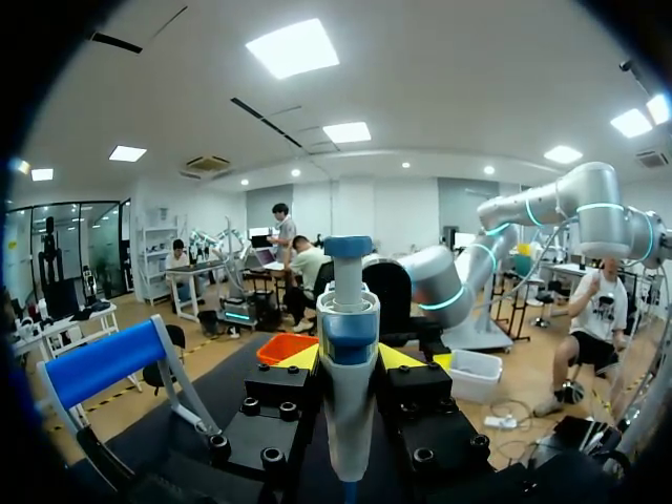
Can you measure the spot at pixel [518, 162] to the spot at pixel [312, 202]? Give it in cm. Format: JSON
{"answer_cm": 488}
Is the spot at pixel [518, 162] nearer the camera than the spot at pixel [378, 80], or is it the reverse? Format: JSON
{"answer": "spot at pixel [378, 80]"}
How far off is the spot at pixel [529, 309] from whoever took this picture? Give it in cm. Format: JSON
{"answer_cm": 275}
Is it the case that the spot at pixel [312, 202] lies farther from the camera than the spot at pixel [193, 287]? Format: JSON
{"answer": true}
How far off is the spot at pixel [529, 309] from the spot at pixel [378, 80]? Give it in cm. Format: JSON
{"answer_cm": 392}
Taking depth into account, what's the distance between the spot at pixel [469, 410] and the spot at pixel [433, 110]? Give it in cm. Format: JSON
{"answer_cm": 299}
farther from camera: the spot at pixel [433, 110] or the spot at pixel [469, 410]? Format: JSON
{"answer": "spot at pixel [433, 110]"}
